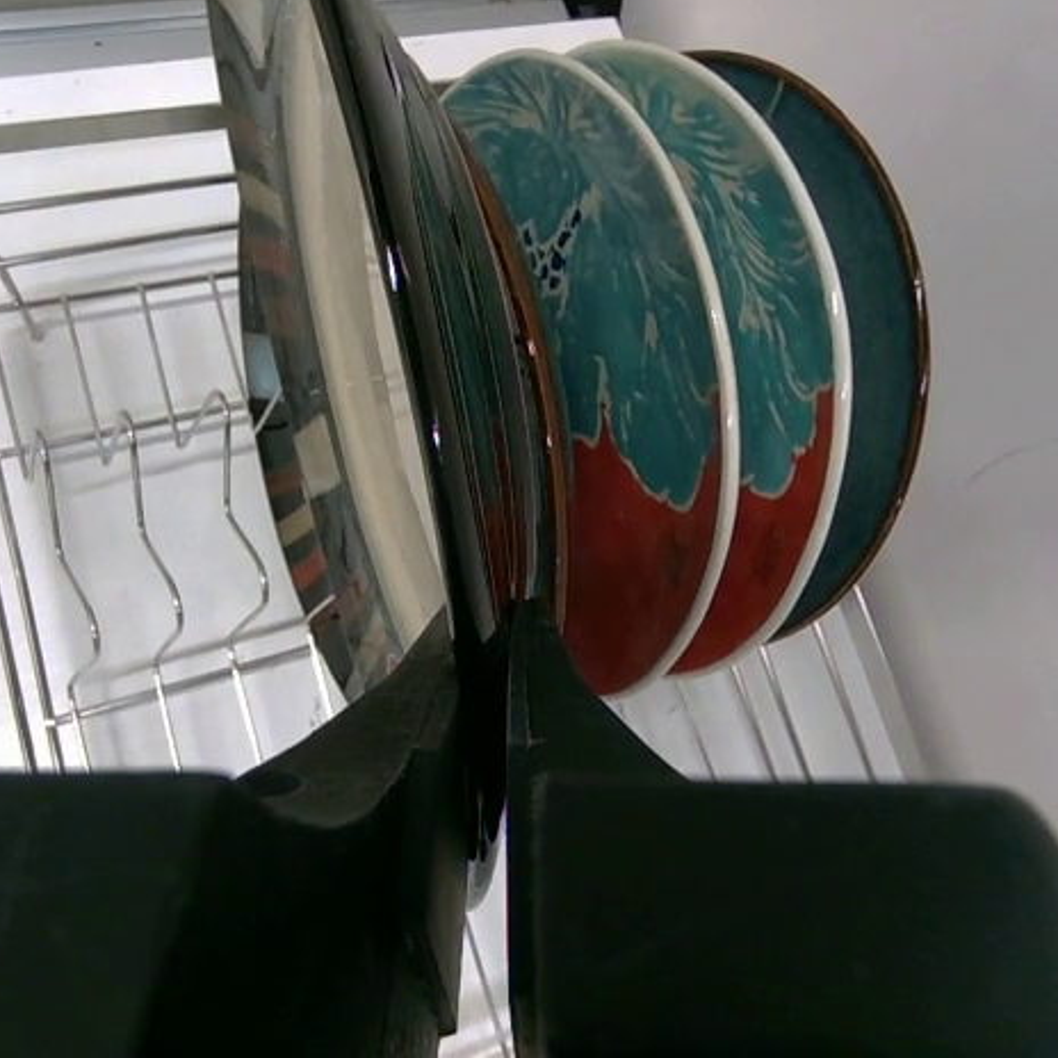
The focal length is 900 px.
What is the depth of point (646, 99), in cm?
26.7
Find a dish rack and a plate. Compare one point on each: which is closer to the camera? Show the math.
Dish rack: at (92, 607), depth ~ 36.7 cm
Plate: at (584, 178), depth ~ 27.5 cm
Comparison: 27.5 < 36.7
Answer: plate
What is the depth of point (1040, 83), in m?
0.311
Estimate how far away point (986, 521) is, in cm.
38.1
